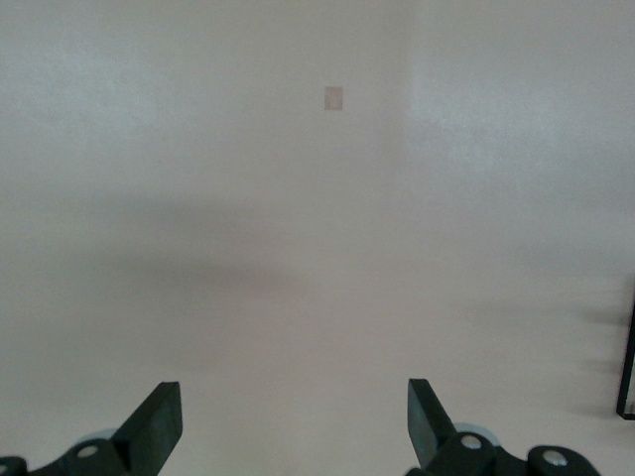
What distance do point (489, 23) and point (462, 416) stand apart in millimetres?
557

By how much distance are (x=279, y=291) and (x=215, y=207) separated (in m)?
0.149

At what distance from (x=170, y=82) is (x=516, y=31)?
0.451 m

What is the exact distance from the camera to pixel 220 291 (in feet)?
1.850

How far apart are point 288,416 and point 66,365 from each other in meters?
0.356

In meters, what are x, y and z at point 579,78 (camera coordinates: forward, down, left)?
(0.490, -0.210, -0.333)

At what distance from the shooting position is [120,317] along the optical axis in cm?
57.7

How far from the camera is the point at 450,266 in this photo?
0.545 metres

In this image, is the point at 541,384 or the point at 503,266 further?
the point at 541,384

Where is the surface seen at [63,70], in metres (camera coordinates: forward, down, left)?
(0.508, -0.229, 0.344)

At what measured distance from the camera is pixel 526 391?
581mm

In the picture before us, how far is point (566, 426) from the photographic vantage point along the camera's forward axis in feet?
1.937

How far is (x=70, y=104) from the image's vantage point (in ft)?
1.696

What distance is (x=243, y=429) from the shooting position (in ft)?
2.001

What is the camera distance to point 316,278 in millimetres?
555

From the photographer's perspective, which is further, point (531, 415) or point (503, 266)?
point (531, 415)

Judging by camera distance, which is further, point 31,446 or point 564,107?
point 31,446

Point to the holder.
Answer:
(627, 368)
